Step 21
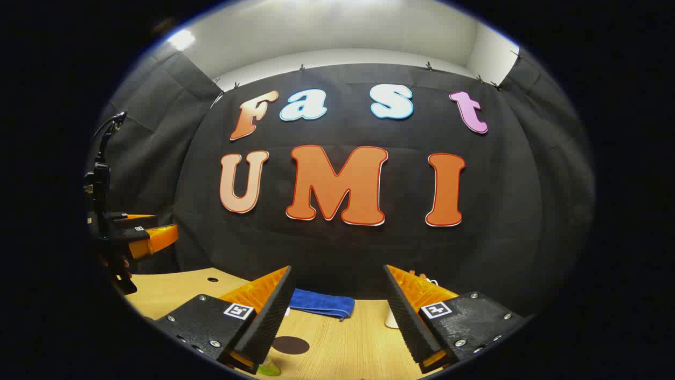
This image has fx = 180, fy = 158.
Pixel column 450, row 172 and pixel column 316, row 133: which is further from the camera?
pixel column 316, row 133

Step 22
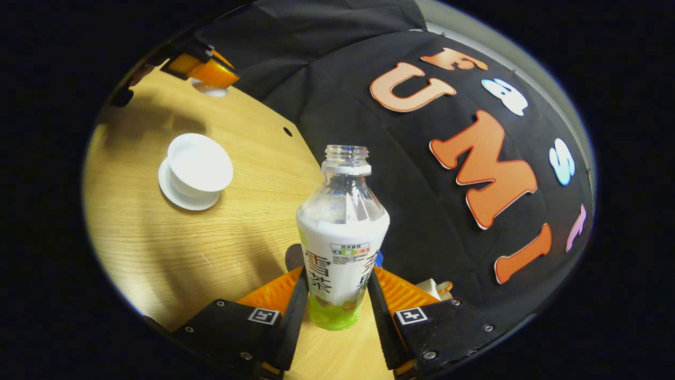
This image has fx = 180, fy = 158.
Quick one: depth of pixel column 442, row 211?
~18.8 inches

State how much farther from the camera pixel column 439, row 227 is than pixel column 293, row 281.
~14.2 inches

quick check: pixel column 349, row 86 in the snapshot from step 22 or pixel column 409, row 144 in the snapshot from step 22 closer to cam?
pixel column 409, row 144 in the snapshot from step 22

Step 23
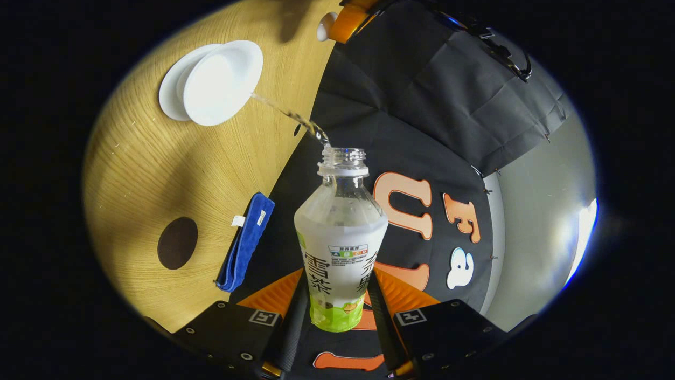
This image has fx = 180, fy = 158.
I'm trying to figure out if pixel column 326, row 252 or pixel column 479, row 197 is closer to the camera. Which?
pixel column 326, row 252

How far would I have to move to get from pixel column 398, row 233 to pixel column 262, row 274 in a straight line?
~20.3 inches

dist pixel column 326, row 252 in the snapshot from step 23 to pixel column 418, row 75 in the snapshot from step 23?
~36.9 inches

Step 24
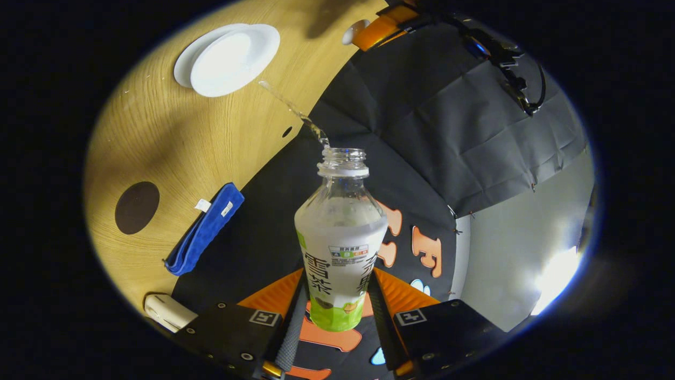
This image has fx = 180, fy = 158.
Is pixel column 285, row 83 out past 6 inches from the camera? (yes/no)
yes

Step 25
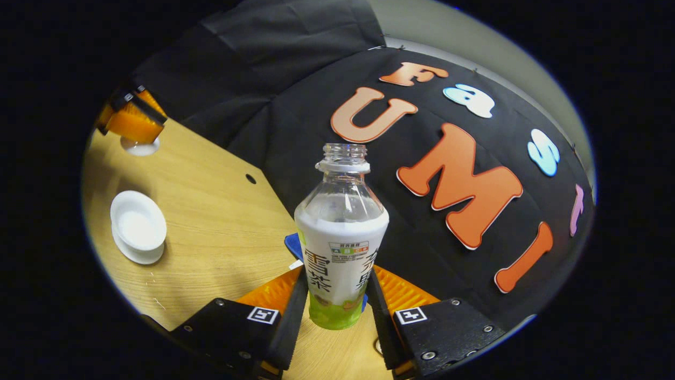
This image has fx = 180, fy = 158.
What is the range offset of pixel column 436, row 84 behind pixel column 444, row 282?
~8.4 inches

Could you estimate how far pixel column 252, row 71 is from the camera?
~23.3 inches

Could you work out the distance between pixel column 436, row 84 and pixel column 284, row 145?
~32.3 inches

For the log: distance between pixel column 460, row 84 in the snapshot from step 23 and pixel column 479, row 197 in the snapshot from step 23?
~35.6 inches

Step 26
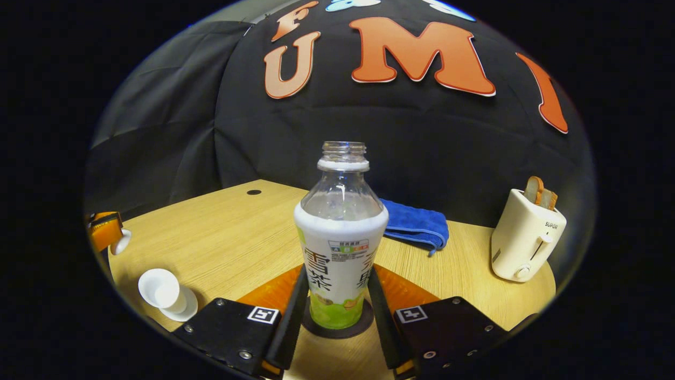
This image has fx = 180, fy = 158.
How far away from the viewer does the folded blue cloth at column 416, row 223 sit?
~12.9 inches

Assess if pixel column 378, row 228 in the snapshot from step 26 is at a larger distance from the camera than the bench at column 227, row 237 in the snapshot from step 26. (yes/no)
no

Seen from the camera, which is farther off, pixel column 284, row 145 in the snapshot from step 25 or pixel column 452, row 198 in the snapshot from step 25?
pixel column 284, row 145 in the snapshot from step 25

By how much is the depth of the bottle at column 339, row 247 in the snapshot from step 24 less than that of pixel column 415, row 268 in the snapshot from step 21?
17.6 inches

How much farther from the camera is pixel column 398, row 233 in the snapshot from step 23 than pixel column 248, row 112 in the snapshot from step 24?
12.6 inches

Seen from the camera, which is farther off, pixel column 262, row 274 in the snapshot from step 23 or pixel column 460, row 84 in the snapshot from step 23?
pixel column 460, row 84 in the snapshot from step 23

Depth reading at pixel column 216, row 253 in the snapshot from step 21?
~26.2 inches

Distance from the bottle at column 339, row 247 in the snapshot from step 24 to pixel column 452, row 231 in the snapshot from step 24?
~59.0 inches

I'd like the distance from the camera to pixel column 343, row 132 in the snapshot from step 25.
~25.8 inches

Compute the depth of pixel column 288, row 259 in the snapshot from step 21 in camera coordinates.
~24.2 inches

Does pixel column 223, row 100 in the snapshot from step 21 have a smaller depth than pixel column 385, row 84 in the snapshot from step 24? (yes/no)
no

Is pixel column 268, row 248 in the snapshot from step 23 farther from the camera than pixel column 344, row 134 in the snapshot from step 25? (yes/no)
no

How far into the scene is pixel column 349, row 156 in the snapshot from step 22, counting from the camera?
~3.9 inches

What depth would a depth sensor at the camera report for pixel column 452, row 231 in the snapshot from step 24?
~46.5 inches

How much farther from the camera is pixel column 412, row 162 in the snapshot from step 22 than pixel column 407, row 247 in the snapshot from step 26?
9.4 inches

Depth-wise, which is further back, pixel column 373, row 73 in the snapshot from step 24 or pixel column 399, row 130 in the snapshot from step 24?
pixel column 399, row 130 in the snapshot from step 24

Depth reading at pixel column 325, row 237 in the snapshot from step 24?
~3.4 inches

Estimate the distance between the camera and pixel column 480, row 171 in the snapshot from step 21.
~21.1 inches

